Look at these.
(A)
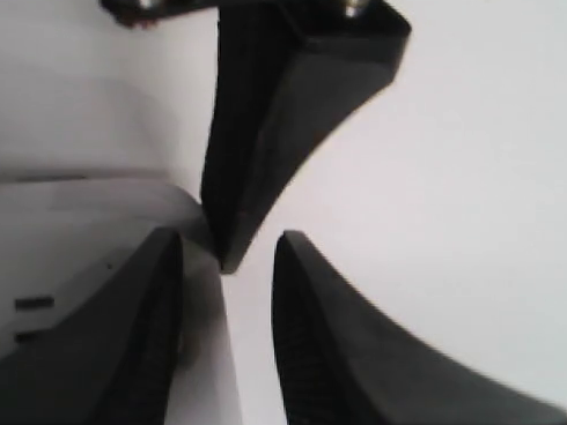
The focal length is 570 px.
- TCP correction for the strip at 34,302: left: 3.5cm; up: 1.1cm
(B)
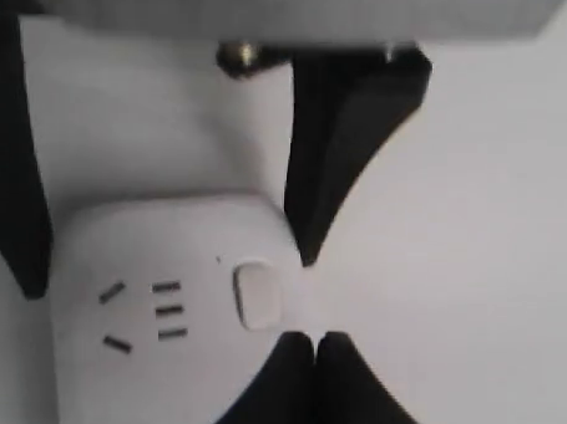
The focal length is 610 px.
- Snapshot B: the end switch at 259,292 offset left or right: left: 1.5cm
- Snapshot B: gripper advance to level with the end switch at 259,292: 6.1cm
